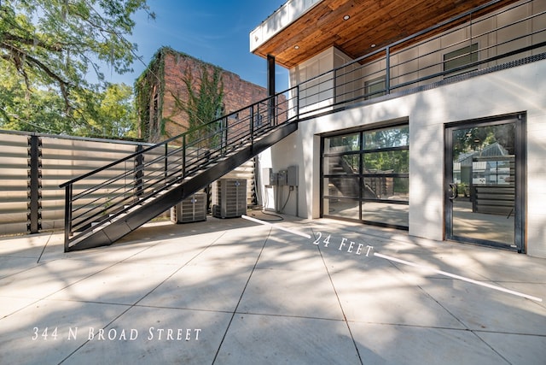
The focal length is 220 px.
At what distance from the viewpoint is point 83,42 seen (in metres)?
7.91

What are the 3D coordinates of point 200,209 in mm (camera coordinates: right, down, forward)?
(-1884, 713, 5746)

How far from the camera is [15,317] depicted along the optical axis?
173 cm

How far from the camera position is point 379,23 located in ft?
19.4

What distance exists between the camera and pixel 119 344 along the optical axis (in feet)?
4.81

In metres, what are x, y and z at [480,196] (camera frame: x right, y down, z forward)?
(3.55, 0.23, 3.76)

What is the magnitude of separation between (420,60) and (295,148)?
467 cm

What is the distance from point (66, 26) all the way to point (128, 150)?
603cm

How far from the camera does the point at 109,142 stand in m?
5.26

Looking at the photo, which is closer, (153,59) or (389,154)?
(389,154)

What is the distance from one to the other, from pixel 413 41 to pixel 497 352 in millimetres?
8018

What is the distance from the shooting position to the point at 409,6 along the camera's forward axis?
17.5 ft

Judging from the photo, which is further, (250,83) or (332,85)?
(250,83)

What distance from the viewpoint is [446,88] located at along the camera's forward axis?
393 cm

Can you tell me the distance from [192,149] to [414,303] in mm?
6906

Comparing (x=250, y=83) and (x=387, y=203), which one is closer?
(x=387, y=203)

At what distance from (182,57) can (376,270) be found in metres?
12.6

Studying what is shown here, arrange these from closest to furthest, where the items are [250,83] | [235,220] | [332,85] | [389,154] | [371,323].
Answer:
[371,323]
[389,154]
[235,220]
[332,85]
[250,83]

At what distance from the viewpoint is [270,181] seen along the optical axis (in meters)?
7.09

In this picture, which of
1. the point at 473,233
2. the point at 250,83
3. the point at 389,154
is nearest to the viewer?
the point at 473,233

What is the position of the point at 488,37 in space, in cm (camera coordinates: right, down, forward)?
(544, -366, 555)

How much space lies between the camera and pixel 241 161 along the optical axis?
5.28 m

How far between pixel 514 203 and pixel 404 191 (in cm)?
164
